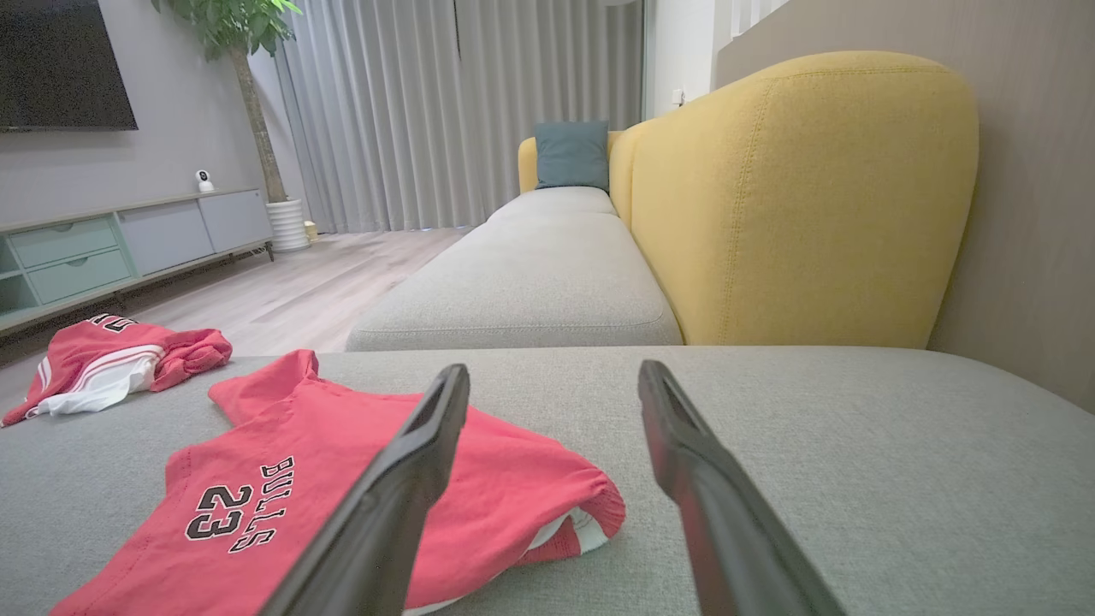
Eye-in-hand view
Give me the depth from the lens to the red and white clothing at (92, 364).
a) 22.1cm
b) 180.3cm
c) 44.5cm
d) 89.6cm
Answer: c) 44.5cm
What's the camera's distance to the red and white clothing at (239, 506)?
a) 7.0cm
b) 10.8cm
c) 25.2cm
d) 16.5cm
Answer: c) 25.2cm
